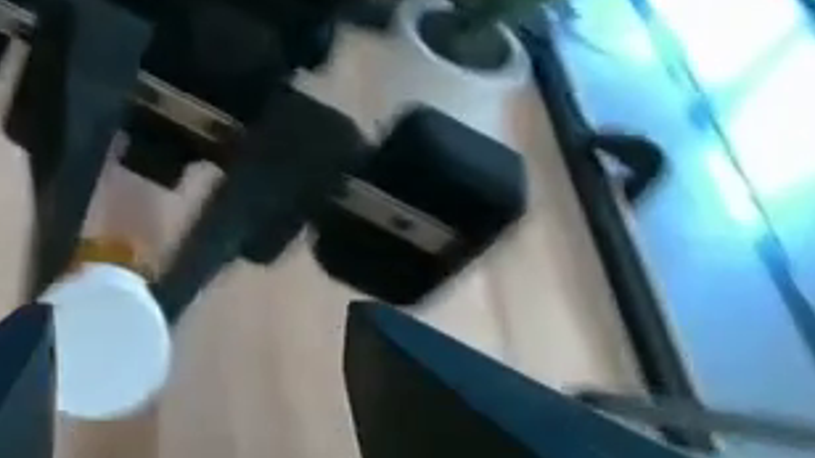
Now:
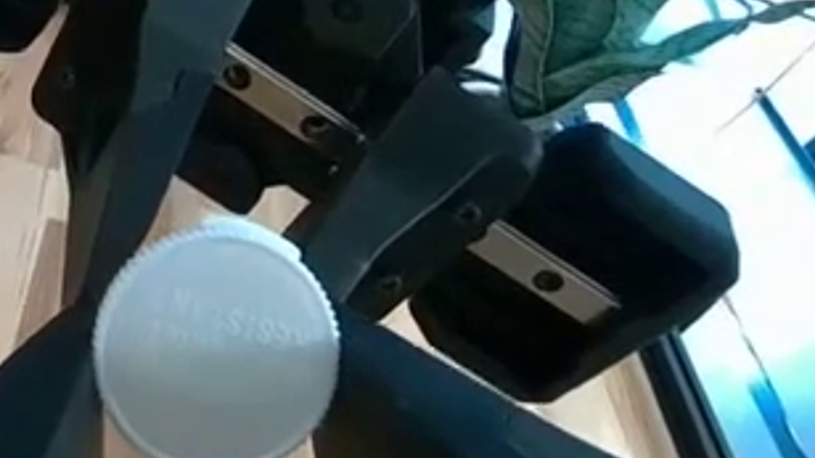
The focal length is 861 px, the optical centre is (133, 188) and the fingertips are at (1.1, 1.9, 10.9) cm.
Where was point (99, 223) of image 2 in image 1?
[47, 232]
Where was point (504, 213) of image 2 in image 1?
[358, 176]
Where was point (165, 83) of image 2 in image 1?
[87, 126]
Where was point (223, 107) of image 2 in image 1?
[146, 116]
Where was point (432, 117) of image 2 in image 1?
[285, 127]
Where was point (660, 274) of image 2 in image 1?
[478, 214]
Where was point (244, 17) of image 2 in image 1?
[142, 62]
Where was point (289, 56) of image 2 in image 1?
[187, 76]
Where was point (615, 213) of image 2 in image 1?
[439, 173]
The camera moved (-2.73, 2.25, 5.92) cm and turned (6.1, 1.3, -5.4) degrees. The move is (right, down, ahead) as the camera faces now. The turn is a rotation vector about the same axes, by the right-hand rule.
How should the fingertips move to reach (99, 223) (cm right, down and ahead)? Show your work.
In image 1: (47, 232)
Lens distortion: small
Without the rotation = (47, 232) rotated by (-6.1, -1.3, 5.4) degrees = (18, 315)
Shift in y = 315 - 223 = 92 px
Pixels from centre = 315 - 188 = 127 px
Depth = (focal length * move down - pixels from centre * move ahead) / shift = (861 * 2.25 - 127 * 5.92) / 92 = (1937.25 - 751.84) / 92 = 1185.41 / 92 = 12.9 cm
Right of the camera = (x - centre x) * depth / focal length = (99 - 133) * 12.9 / 861 = -0.5 cm
Down from the camera = (y - centre y) * depth / focal length = (223 - 188) * 12.9 / 861 = 0.5 cm
From the fingertips = (right, down, depth) - fingertips = (-0.5, 0.5, 12.9) - (1.1, 1.9, 10.9) = (-1.6, -1.4, 2.0) cm
Is that point where the fingertips would close? no
